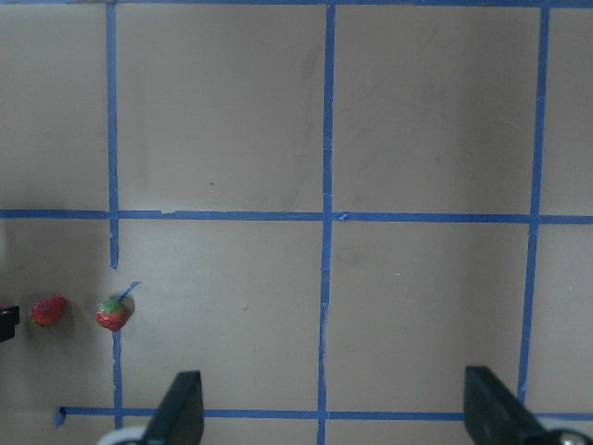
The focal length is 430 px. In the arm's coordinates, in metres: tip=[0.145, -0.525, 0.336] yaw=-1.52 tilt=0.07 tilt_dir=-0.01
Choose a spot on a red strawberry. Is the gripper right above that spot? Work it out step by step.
Red strawberry: at (46, 312)
Spot straight below the gripper: (310, 265)
Offset right in the picture ≈ -0.293 m
Offset up in the picture ≈ -0.044 m
Picture right, in the arm's axes = (cos(yaw), sin(yaw)) = (cos(-1.52), sin(-1.52)) = (0.051, -0.999)
Picture up, in the arm's axes = (-sin(yaw), cos(yaw)) = (0.999, 0.051)
Move = offset right × picture right + offset up × picture up = -0.293 × (0.051, -0.999) + (-0.044) × (0.999, 0.051) = (-0.059, 0.290) m
Target = tip + move = (0.145, -0.525) + (-0.059, 0.290) = (0.086, -0.235) m
Distance to move = √((-0.059)² + 0.290²) = 0.296 m
Lined up (within 0.02 m)? 0.296 ≥ 0.02, so no
